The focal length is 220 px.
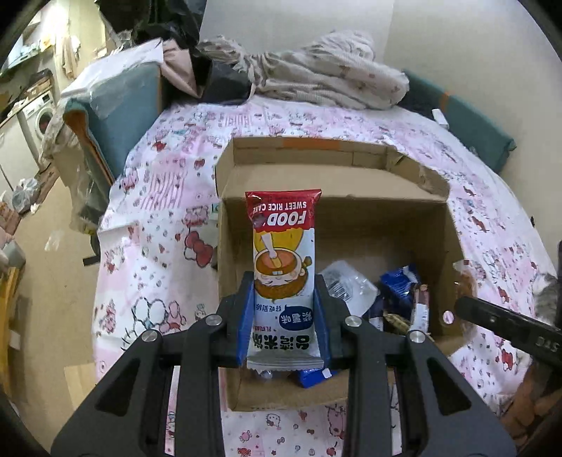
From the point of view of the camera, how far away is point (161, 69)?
1.718ft

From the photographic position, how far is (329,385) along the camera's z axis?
6.30 inches

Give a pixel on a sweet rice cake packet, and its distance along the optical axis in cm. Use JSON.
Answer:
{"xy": [283, 266], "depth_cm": 11.0}

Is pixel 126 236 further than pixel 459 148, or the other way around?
pixel 459 148

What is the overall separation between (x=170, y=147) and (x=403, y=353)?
55.9cm

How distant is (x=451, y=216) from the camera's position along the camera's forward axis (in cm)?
22.1

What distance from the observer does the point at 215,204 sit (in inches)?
14.39

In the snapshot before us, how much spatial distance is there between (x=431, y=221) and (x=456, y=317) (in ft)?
0.464

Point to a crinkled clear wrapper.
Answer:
(345, 284)

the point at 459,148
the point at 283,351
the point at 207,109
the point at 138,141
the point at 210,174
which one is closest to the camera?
the point at 283,351

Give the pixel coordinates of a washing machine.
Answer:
[38,116]

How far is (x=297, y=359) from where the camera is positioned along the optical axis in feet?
0.335

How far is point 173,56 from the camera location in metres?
0.561

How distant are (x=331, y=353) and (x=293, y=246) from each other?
5.9 cm

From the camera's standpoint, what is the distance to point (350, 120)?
26.92 inches

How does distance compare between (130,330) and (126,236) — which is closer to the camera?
(130,330)

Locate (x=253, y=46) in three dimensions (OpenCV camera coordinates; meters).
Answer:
(-0.197, -1.193, 1.075)

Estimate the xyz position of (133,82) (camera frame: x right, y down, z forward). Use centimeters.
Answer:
(-37.9, -36.3, 36.1)

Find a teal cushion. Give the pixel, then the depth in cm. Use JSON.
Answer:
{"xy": [119, 105], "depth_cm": 31.9}

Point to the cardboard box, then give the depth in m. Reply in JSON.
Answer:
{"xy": [330, 182], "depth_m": 0.245}

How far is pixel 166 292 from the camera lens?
0.257 meters

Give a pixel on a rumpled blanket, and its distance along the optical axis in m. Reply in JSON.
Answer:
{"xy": [326, 77], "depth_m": 0.756}

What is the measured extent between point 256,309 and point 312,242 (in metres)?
0.046
